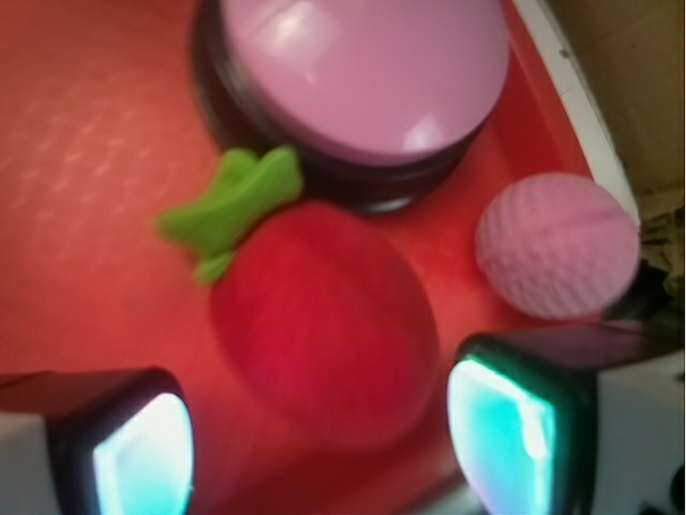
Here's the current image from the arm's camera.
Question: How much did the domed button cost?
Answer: Can't tell from the photo.

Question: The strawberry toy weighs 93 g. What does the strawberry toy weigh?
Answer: The strawberry toy weighs 93 g.

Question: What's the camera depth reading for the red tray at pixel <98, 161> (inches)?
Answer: The depth is 3.6 in.

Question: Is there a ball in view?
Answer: Yes, there is a ball in view.

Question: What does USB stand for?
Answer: Universal Serial Bus.

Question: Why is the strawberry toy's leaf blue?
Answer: It's green, not blue.

